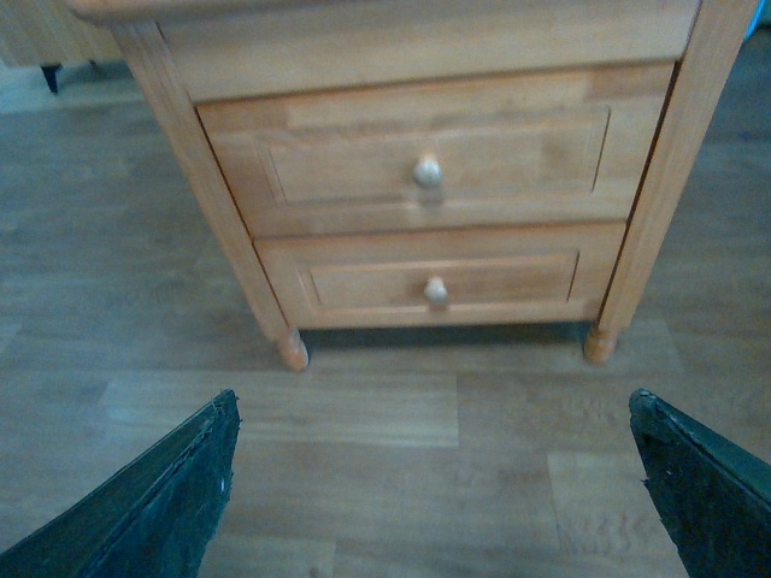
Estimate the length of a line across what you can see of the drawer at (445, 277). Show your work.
True size ~ 37.1 cm
Edge pixels: (272, 286), (611, 270)
Apparent size = sqrt((611 - 272)**2 + (286 - 270)**2) = 339 px
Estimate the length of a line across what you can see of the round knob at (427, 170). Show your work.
True size ~ 2.7 cm
Edge pixels: (427, 155), (427, 187)
Apparent size = 187 - 155 = 32 px
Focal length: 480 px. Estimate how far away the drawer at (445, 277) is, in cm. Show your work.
Distance = focal length * true size / apparent size = 480 * 37.1 / 339 = 52.5 cm
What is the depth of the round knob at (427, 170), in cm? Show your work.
Distance = focal length * true size / apparent size = 480 * 2.7 / 32 = 40.5 cm
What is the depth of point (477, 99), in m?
0.37
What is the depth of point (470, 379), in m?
0.65
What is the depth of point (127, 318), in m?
0.82
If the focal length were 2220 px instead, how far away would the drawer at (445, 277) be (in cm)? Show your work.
Distance = focal length * true size / apparent size = 2220 * 37.1 / 339 = 243.0 cm
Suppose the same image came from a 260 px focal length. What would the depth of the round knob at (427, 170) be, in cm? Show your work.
Distance = focal length * true size / apparent size = 260 * 2.7 / 32 = 21.9 cm
